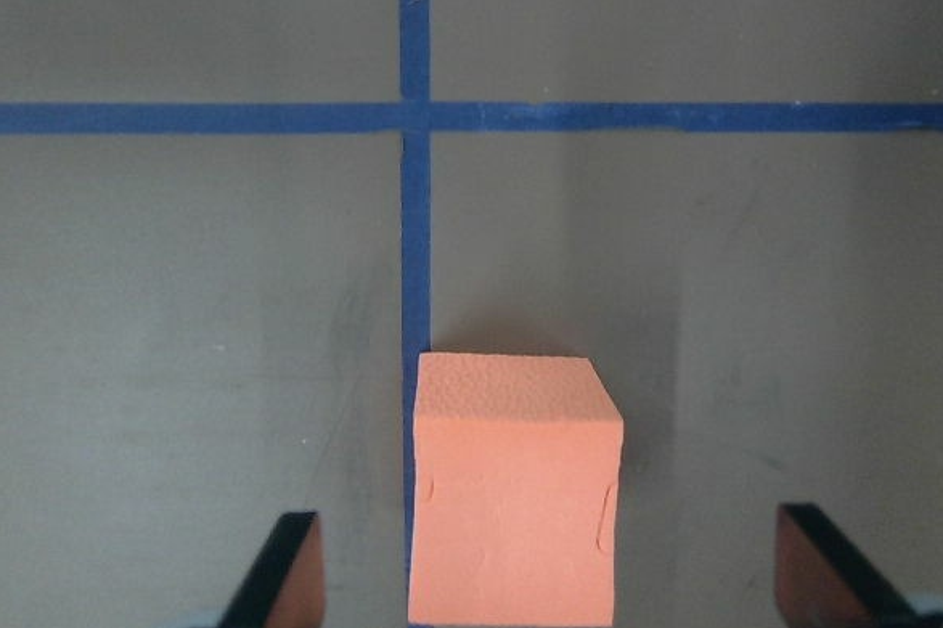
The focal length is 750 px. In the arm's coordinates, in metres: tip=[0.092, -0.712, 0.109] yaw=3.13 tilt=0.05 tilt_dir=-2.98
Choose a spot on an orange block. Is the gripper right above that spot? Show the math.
Orange block: at (519, 434)
Spot straight below the gripper: (525, 449)
Offset right in the image ≈ -0.002 m
Offset up in the image ≈ 0.004 m
Image right, in the arm's axes = (cos(yaw), sin(yaw)) = (cos(3.13), sin(3.13)) = (-1.000, 0.012)
Image up, in the arm's axes = (-sin(yaw), cos(yaw)) = (-0.012, -1.000)
Move = offset right × image right + offset up × image up = -0.002 × (-1.000, 0.012) + 0.004 × (-0.012, -1.000) = (0.002, -0.004) m
Goal = tip + move = (0.092, -0.712) + (0.002, -0.004) = (0.094, -0.716) m
Distance to move = √(0.002² + (-0.004)²) = 0.004 m
Lined up (within 0.02 m)? 0.004 < 0.02, so yes
